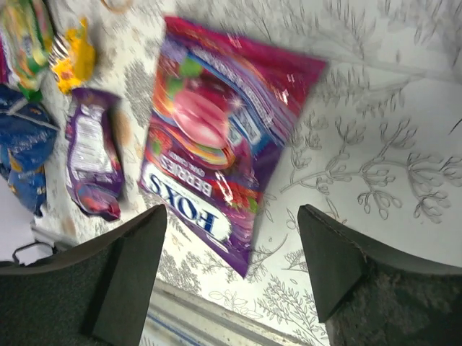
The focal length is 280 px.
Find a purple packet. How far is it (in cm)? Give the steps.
Location: (94, 169)
Endpoints: (94, 89), (94, 215)
Size in the image = 215 - 89 = 126 px
Physical size ≈ 14.4 cm
Depth = focal length · physical size / size in the image = 280 · 14.4 / 126 = 32.0 cm
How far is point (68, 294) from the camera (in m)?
0.063
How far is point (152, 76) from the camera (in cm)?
25.4
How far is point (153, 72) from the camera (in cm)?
25.2
